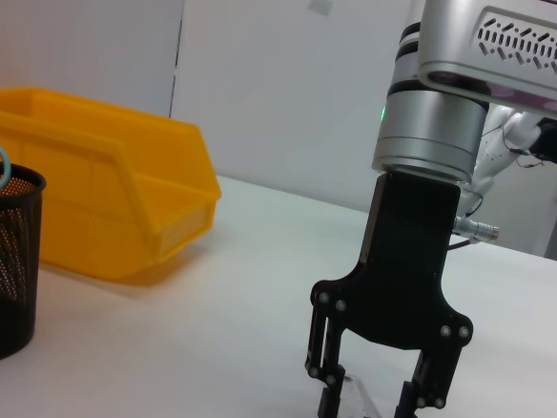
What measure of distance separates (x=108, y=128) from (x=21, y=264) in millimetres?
244

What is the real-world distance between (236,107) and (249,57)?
7.3 cm

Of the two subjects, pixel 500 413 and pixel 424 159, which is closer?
pixel 424 159

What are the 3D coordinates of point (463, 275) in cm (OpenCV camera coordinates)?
(20.4, 7.3, 64.9)

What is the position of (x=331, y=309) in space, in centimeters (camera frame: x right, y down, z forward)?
(2.6, 5.0, 28.7)

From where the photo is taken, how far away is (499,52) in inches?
9.85

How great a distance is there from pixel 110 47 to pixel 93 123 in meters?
0.171

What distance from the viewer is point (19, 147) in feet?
1.482

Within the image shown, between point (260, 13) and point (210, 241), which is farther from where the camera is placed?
point (260, 13)

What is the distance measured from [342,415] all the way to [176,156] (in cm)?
29.6

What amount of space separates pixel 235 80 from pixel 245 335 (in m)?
0.499

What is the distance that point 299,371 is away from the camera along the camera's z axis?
0.402 m

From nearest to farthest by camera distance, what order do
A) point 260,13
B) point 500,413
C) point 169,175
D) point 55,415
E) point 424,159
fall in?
1. point 424,159
2. point 55,415
3. point 500,413
4. point 169,175
5. point 260,13

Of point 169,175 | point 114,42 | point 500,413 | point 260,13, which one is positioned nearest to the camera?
point 500,413

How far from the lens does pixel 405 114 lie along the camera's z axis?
0.283 metres

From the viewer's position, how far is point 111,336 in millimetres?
400

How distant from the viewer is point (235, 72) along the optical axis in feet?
2.760

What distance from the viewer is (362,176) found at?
0.836 metres

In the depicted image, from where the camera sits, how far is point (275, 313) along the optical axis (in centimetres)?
47.7

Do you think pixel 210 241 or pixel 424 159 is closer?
pixel 424 159

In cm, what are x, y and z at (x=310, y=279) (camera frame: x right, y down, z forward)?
(3.1, 6.8, 55.9)

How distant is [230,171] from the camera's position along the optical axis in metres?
0.880

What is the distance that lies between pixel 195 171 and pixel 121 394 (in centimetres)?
25.7
